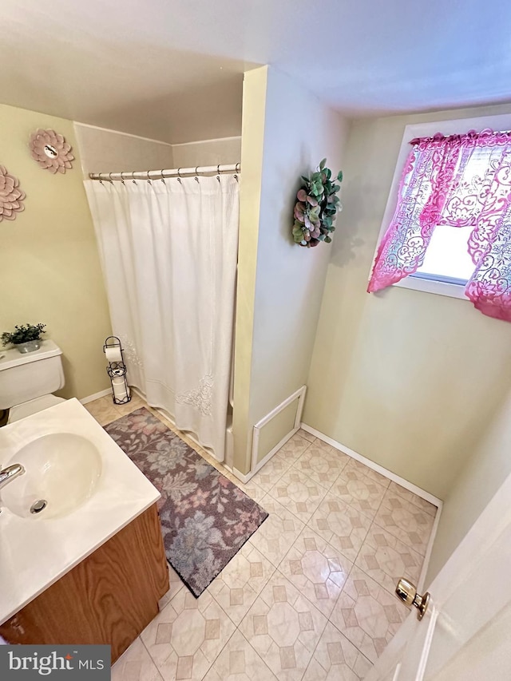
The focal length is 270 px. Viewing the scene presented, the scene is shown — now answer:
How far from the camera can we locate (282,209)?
1195 millimetres

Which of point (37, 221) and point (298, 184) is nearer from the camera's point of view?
point (298, 184)

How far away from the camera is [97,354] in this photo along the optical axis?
228 centimetres

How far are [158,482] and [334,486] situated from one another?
1.17m

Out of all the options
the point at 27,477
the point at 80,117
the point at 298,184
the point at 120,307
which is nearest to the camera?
the point at 27,477

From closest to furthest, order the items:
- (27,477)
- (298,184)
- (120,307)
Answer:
(27,477) → (298,184) → (120,307)

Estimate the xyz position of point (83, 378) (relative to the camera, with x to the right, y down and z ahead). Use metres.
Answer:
(-1.46, 0.32, 2.26)

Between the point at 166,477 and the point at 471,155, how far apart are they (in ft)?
7.84

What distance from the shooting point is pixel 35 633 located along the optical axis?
29.5 inches

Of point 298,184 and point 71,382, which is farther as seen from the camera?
point 71,382

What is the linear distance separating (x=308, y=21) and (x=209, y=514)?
2081 mm

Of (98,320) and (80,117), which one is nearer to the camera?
(80,117)

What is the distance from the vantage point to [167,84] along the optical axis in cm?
108

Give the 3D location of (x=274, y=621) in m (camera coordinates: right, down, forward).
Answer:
(0.08, 1.25, 1.18)

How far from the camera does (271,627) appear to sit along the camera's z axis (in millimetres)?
1163

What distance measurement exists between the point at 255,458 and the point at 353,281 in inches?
51.1

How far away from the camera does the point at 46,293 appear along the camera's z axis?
6.16ft

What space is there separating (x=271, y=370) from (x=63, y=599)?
120cm

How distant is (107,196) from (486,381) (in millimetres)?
2452

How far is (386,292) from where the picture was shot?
154 cm

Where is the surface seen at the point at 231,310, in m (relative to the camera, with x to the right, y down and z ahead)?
(-0.12, -0.15, 1.38)

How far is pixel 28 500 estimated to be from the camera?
98 centimetres

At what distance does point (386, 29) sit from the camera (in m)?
0.67
